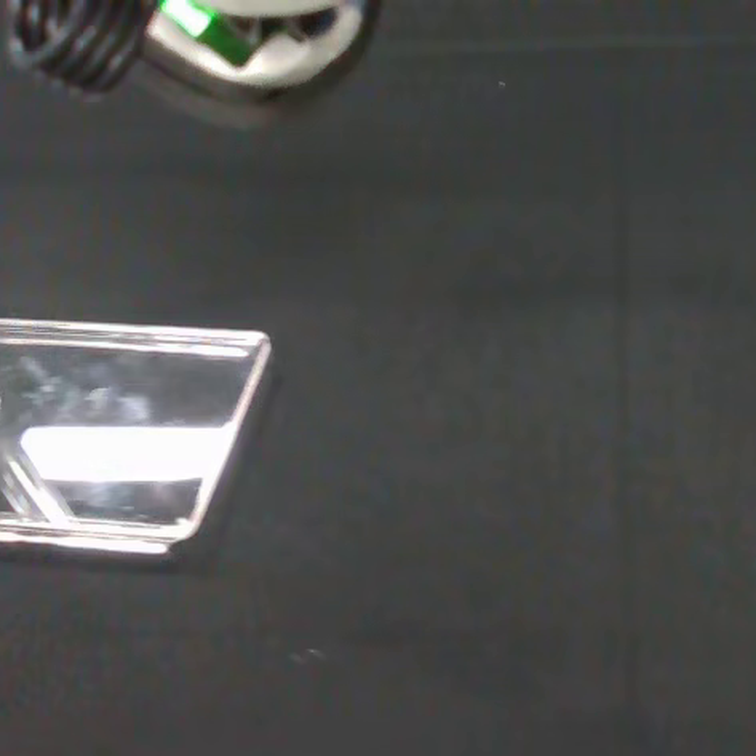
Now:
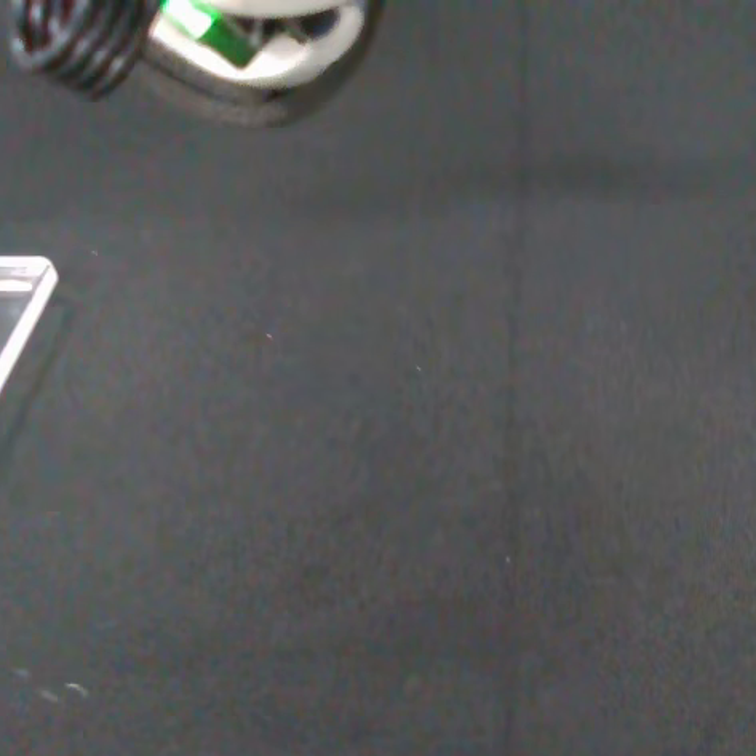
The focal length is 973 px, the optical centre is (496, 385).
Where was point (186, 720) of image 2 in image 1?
[400, 677]
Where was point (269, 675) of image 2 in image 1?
[457, 648]
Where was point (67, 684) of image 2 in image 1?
[308, 650]
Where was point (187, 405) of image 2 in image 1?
[377, 451]
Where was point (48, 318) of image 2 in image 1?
[263, 381]
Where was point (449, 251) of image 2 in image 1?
[569, 340]
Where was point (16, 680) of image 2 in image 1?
[271, 646]
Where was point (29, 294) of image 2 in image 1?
[249, 360]
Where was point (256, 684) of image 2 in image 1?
[449, 654]
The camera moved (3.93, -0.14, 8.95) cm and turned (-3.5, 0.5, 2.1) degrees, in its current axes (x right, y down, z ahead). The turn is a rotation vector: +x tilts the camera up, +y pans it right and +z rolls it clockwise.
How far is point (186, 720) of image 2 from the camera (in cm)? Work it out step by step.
In image 1: (400, 677)
Lens distortion: small
With the camera's turn undone = (400, 677) rotated by (3.5, -0.5, -2.1) degrees = (403, 617)
Disparity in x = 403 - 186 = 217 px
Pixels from centre = 403 - 496 = -93 px
Depth = (focal length · move right - pixels from centre · move ahead) / disparity = (973 · 3.93 - (-93) · 8.95) / 217 = (3823.89 - (-832.35)) / 217 = 4656.24 / 217 = 21.5 cm
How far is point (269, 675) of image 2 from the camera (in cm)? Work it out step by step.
In image 1: (457, 648)
Lens distortion: small
With the camera's turn undone = (457, 648) rotated by (3.5, -0.5, -2.1) degrees = (458, 587)
Disparity in x = 458 - 269 = 189 px
Pixels from centre = 458 - 496 = -38 px
Depth = (focal length · move right - pixels from centre · move ahead) / disparity = (973 · 3.93 - (-38) · 8.95) / 189 = (3823.89 - (-340.1)) / 189 = 4163.99 / 189 = 22.0 cm
